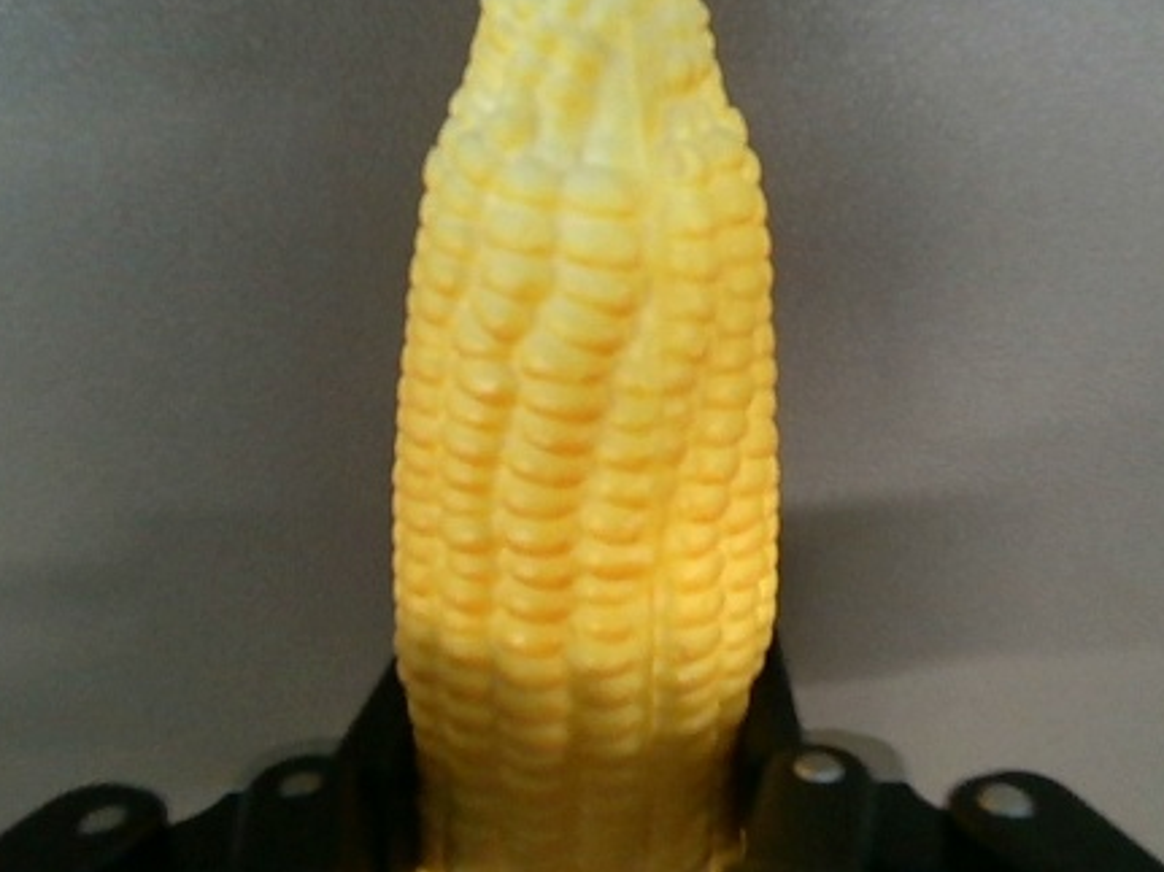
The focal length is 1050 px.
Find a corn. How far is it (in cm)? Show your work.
Position in the image: (584, 425)
Opposite edges: (403, 368), (773, 368)
Size in the image = 773 − 403 = 370 px
Actual size ≈ 3.9 cm
Depth = focal length × actual size ÷ size in the image = 1050 × 3.9 ÷ 370 = 11.1 cm
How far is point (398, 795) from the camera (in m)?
0.125
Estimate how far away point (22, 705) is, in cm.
15.8
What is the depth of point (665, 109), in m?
0.100
